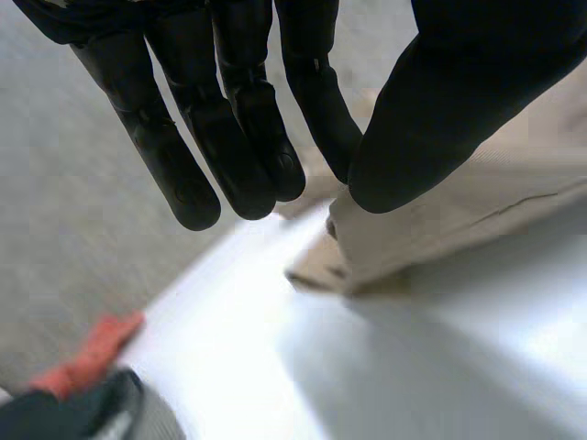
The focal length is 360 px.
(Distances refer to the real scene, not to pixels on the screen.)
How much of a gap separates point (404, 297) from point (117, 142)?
0.513m

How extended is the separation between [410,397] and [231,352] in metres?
0.180

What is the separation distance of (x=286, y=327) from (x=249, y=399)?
61mm

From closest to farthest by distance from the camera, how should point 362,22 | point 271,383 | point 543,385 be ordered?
point 543,385 → point 271,383 → point 362,22

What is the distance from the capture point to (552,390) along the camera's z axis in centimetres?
14.2

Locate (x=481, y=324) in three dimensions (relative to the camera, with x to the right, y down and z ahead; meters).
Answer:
(0.097, 0.053, 0.185)

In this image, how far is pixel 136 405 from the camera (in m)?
0.299

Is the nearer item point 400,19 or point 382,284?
point 382,284

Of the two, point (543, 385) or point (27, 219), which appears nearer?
point (543, 385)

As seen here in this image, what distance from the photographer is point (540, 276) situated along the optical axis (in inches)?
7.34

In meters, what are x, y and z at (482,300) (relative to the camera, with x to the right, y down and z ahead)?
(0.103, 0.042, 0.196)

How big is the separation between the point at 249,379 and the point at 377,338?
108 millimetres

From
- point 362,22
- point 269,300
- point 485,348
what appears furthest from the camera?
point 362,22

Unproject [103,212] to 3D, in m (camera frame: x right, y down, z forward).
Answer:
(-0.306, -0.018, 0.573)

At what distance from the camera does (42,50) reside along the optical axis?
0.513m

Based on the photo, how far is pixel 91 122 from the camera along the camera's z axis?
1.797 ft

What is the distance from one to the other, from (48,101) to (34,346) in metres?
0.382

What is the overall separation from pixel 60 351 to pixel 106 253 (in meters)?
0.178

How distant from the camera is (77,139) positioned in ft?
1.789

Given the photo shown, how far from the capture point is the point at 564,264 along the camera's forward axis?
18.4 cm

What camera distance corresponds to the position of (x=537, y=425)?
137 millimetres

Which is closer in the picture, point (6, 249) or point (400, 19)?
point (6, 249)

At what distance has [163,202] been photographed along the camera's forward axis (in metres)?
0.603
